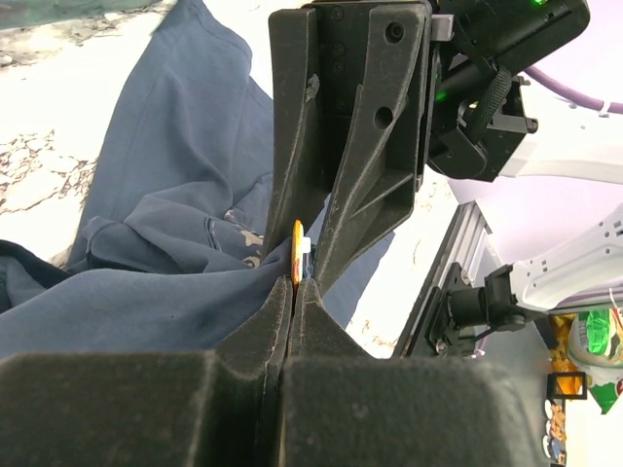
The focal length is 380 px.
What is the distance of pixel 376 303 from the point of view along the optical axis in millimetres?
519

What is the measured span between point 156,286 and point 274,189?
0.068 m

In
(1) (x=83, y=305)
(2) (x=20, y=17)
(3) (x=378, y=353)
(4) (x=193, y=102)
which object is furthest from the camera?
(3) (x=378, y=353)

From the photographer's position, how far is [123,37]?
0.350 metres

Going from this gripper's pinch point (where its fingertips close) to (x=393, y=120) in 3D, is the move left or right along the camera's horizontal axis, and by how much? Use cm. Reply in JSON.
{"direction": "right", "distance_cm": 3.9}

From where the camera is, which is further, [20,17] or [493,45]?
[20,17]

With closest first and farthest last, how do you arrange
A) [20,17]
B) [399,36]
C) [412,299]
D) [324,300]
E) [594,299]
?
[399,36], [20,17], [324,300], [412,299], [594,299]

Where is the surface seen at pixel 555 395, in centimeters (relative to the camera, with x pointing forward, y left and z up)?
(89.5, -57.3, -37.4)

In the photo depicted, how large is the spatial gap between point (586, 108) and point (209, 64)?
0.347 metres

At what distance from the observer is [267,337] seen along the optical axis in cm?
8.8

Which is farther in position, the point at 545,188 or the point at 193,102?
the point at 545,188

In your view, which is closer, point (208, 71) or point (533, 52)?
point (533, 52)

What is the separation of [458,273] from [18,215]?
654 millimetres

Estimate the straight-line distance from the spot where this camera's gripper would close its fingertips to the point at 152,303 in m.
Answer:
0.068

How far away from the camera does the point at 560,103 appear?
0.899 ft

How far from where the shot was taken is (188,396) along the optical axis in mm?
33

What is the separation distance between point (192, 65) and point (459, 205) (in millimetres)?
653

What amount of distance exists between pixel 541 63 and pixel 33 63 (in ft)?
2.384

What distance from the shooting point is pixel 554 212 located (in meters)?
0.779

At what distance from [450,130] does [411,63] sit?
11.6 centimetres

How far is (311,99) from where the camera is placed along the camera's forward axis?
7.04 inches

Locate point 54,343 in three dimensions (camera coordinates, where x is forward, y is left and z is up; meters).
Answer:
(0.175, 0.121, -0.049)

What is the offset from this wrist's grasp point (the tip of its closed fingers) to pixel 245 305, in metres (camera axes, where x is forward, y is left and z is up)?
(0.015, 0.023, -0.010)

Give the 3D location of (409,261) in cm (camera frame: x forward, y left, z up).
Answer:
(60.7, -15.1, -3.7)

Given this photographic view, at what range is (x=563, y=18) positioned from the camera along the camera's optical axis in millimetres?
201

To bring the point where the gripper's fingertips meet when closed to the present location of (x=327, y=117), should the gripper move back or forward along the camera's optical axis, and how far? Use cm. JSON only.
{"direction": "forward", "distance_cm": 4.9}

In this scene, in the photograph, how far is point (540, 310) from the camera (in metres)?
0.526
